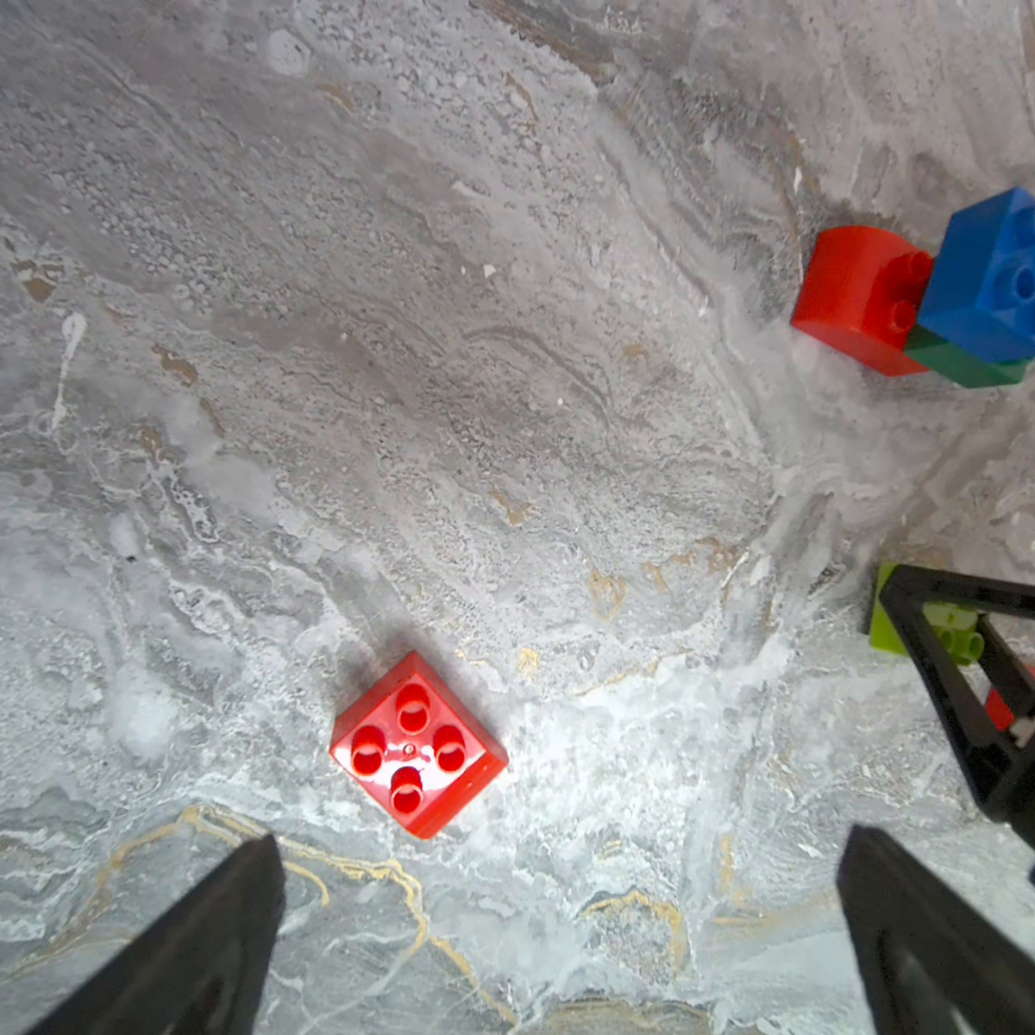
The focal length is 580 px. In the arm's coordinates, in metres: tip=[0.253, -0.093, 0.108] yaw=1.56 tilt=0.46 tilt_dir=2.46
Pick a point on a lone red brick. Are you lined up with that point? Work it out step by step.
Lone red brick: pixel (416, 743)
Where the gripper would land: (475, 664)
Gap right in the picture: about -0.020 m
Gap up in the picture: about -0.013 m
Picture right, in the arm's axes = (cos(yaw), sin(yaw)) = (cos(1.56), sin(1.56)) = (0.011, 1.000)
Picture up, in the arm's axes = (-sin(yaw), cos(yaw)) = (-1.000, 0.011)
Move = gap right * picture right + gap up * picture up = -0.020 * (0.011, 1.000) + (-0.013) * (-1.000, 0.011) = (0.013, -0.020) m
New position = tip + move = (0.253, -0.093) + (0.013, -0.020) = (0.266, -0.113) m
Distance to move = sqrt(0.013^2 + (-0.020)^2) = 0.024 m
Lined up (within 0.02 m)? 0.024 >= 0.02, so no
